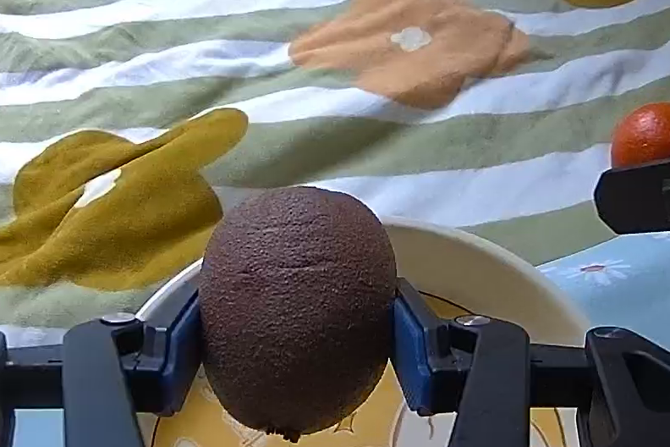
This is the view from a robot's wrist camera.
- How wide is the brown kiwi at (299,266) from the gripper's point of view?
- Around 1.5 in.
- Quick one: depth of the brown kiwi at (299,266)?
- Around 4.9 in.
